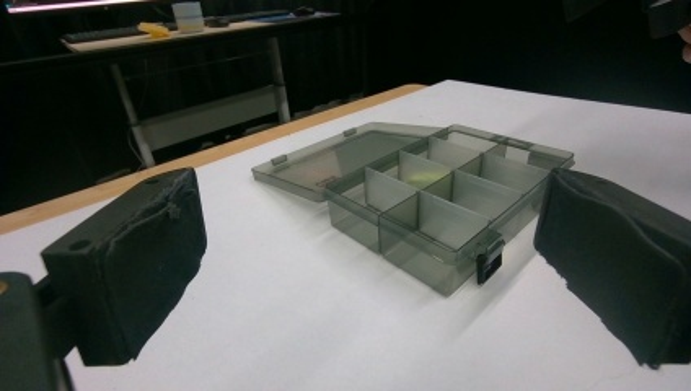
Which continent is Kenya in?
Africa

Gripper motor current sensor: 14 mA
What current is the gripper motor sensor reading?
14 mA

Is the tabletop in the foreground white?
Yes

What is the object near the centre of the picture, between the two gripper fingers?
It is a see-through grey plastic box with dividers and its lid open.

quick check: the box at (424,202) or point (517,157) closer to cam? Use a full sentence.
In the comparison between the box at (424,202) and point (517,157), the closer to the camera is the box at (424,202).

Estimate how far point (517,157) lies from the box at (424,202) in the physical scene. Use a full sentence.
A string stretched from the box at (424,202) to point (517,157) would measure 139 mm.

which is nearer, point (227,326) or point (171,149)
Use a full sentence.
Of point (227,326) and point (171,149), the lower depth value goes to point (227,326).

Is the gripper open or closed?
Open

